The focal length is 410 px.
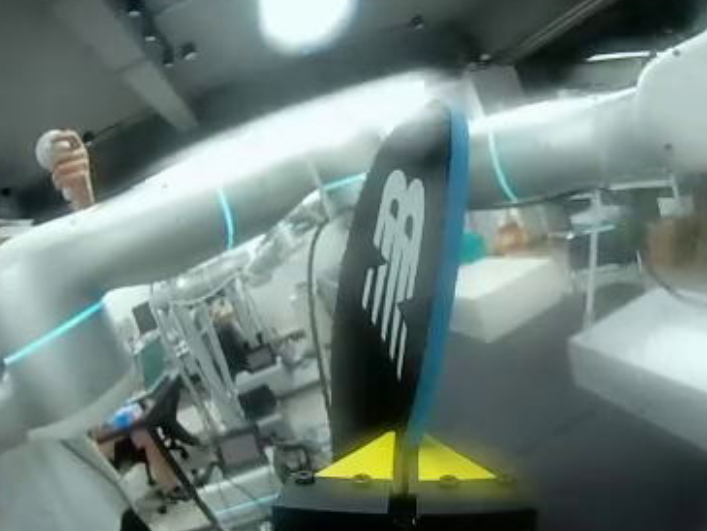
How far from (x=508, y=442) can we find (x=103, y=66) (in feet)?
13.66

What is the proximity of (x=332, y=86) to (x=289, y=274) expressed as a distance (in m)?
2.31

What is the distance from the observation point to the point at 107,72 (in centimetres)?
311.9

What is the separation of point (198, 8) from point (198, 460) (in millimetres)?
3679

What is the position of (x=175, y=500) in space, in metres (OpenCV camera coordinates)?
(-1.262, 1.536, 2.239)

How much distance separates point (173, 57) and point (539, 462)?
14.143ft

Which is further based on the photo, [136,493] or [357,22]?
[357,22]

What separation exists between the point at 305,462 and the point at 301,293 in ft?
8.17

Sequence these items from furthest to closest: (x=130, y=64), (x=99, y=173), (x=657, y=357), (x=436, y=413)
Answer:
(x=99, y=173), (x=130, y=64), (x=436, y=413), (x=657, y=357)

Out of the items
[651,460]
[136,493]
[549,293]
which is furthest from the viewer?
[136,493]

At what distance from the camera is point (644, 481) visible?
393mm

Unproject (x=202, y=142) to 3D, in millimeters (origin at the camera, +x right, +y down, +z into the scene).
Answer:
(-1879, -1499, 4627)

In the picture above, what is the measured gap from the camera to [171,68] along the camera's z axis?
3524mm

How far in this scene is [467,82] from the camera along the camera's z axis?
4.73 meters

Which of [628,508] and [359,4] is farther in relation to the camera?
[359,4]

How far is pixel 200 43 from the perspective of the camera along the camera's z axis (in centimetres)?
344.1

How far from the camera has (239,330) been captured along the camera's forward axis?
396.8 centimetres

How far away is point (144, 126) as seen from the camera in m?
4.55

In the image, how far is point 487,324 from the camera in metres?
1.08

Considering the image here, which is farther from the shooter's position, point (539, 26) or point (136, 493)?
point (539, 26)

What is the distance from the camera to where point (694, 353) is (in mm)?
456

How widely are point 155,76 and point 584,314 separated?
3.71 meters

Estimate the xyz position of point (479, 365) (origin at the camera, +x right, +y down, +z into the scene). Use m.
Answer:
(0.314, 0.252, 0.974)
